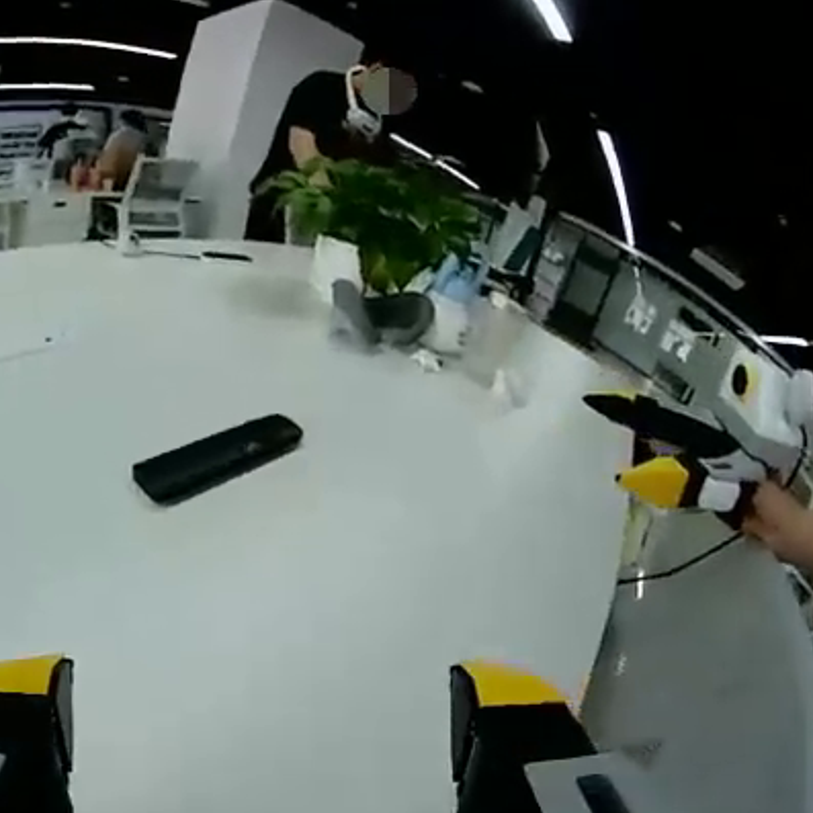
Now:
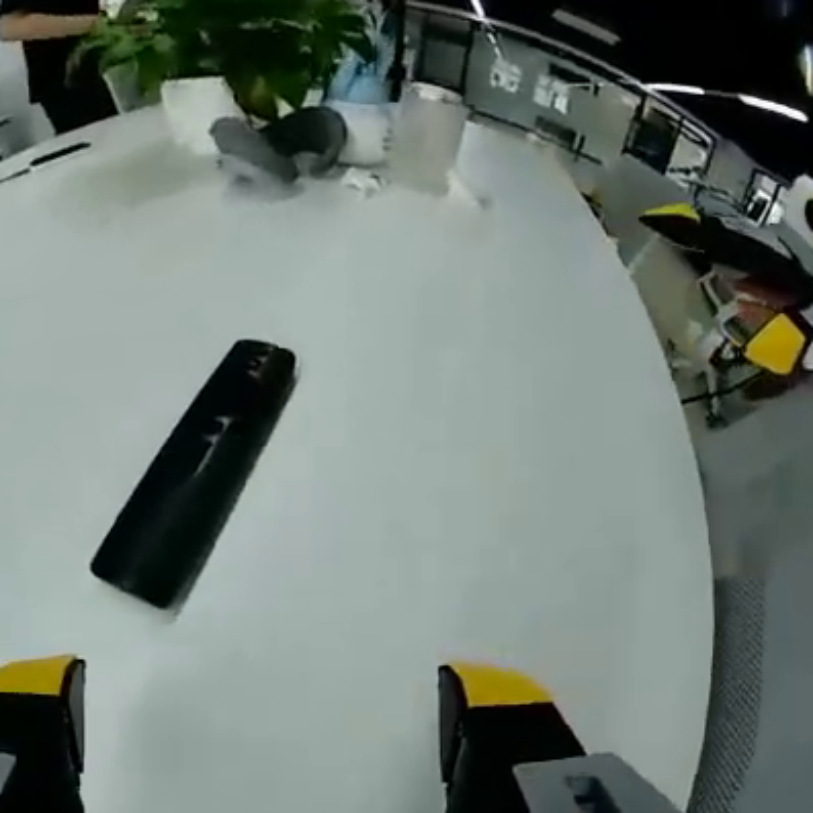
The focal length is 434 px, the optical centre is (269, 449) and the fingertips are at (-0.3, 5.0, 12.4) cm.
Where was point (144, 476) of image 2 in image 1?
[196, 441]
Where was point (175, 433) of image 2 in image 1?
[225, 432]
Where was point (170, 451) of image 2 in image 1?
[217, 439]
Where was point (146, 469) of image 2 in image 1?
[199, 439]
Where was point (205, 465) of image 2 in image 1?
[234, 458]
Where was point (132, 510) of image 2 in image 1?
[176, 454]
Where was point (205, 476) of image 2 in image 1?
[230, 462]
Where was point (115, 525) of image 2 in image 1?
[162, 455]
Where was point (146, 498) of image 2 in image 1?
[190, 453]
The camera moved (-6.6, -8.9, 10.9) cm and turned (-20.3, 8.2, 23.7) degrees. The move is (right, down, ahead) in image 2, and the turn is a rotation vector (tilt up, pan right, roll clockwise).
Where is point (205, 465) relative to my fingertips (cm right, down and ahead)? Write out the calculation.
In image 1: (234, 458)
Lens distortion: small
Without the rotation = (234, 458) rotated by (20.3, -8.2, -23.7) degrees = (142, 330)
Disparity in y = 330 - 465 = -135 px
Pixels from centre = 330 - 449 = -119 px
Depth = (focal length * move down - pixels from centre * move ahead) / disparity = (434 * (-8.9) - (-119) * 10.9) / (-135) = (-3862.6 - (-1297.1)) / (-135) = -2565.5 / (-135) = 19.0 cm
Right of the camera = (x - centre x) * depth / focal length = (205 - 269) * 19.0 / 434 = -2.8 cm
Down from the camera = (y - centre y) * depth / focal length = (465 - 449) * 19.0 / 434 = 0.7 cm
Offset = (right, down, depth) - fingertips = (-2.8, 0.7, 19.0) - (-0.3, 5.0, 12.4) = (-2.5, -4.3, 6.6) cm
Between the fingers? no
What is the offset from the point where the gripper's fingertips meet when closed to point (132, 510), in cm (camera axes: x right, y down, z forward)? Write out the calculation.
In image 1: (176, 454)
Lens distortion: small
Without the rotation = (176, 454) rotated by (20.3, -8.2, -23.7) degrees = (82, 351)
Disparity in y = 351 - 510 = -159 px
Pixels from centre = 351 - 449 = -98 px
Depth = (focal length * move down - pixels from centre * move ahead) / disparity = (434 * (-8.9) - (-98) * 10.9) / (-159) = (-3862.6 - (-1068.2)) / (-159) = -2794.4 / (-159) = 17.6 cm
Right of the camera ~ -5.8 cm
Down from the camera ~ 2.6 cm
Offset = (right, down, depth) - fingertips = (-5.8, 2.6, 17.6) - (-0.3, 5.0, 12.4) = (-5.5, -2.4, 5.2) cm
Between the fingers? no
